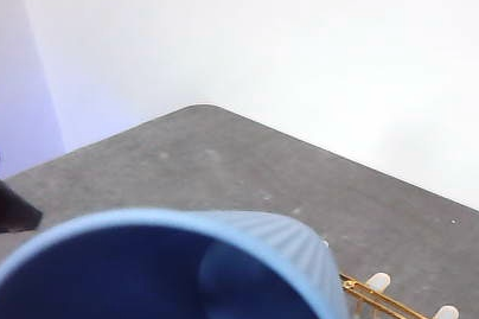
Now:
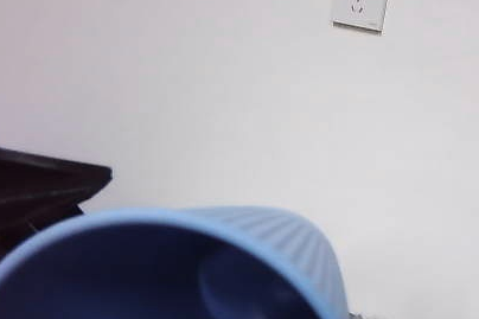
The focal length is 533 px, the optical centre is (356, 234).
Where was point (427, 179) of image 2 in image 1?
[455, 34]
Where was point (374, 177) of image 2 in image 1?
[400, 36]
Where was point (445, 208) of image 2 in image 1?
[474, 63]
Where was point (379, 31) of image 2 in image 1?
out of view
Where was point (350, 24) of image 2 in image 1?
out of view
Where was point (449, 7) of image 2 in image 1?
out of view
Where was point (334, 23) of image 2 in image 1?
out of view
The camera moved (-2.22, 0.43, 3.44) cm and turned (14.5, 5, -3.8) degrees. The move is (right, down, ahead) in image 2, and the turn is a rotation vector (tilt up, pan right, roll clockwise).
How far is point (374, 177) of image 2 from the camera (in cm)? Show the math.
In image 1: (400, 36)
Lens distortion: small
Without the rotation = (400, 36) rotated by (-14.5, -5, 3.8) degrees = (360, 181)
Parallax in x = 360 - 374 = -14 px
Pixels from centre = 360 - 356 = 4 px
Depth = (focal length × move right - pixels from centre × move ahead) / parallax = (533 × (-2.22) - 4 × 3.44) / (-14) = (-1183.26 - 13.76) / (-14) = -1197.02 / (-14) = 85.5 cm
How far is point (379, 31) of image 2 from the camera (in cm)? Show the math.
In image 1: out of view, so can't triangulate
Depth by eye ≈ 77.1 cm
